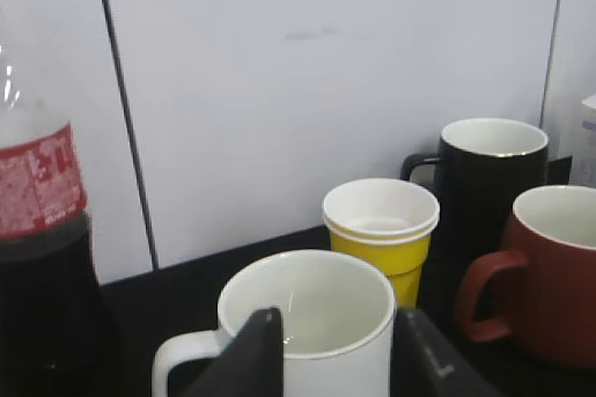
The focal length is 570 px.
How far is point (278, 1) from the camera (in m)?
0.44
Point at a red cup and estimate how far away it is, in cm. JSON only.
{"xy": [572, 273], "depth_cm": 32.4}
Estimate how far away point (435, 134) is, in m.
0.56
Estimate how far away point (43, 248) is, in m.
0.31
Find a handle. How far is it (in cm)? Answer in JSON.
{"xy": [485, 331], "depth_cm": 36.7}
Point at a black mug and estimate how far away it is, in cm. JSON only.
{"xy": [490, 159], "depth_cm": 43.7}
